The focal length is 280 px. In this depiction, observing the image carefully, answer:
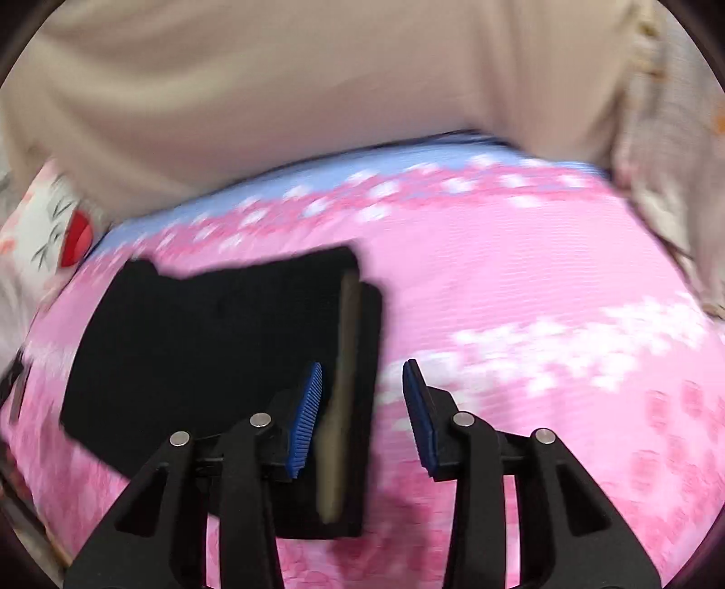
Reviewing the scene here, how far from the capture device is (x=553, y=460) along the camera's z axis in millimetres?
50

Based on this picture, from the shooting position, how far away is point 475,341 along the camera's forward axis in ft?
0.600

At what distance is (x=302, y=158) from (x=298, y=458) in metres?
0.456

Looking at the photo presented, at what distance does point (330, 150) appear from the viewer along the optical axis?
1.338ft

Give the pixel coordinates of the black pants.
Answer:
(204, 354)

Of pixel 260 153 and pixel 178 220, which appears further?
pixel 178 220

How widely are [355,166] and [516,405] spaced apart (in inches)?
16.05

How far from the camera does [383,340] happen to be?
0.200 metres

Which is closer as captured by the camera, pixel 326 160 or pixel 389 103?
pixel 389 103

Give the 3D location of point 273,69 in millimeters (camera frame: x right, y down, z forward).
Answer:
(-113, -293, 257)

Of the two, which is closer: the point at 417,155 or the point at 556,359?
the point at 556,359

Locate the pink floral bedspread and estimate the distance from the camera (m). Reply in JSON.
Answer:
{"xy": [521, 272], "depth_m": 0.217}

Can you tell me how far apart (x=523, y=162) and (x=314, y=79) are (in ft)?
1.106

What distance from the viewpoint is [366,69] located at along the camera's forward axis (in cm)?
27.1

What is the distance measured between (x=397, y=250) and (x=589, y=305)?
19.0cm

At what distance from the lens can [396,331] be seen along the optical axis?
0.669ft

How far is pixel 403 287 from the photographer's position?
0.234 meters

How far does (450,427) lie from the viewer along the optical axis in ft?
0.237

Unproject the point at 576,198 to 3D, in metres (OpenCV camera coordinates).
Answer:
(0.296, -0.134, 0.280)
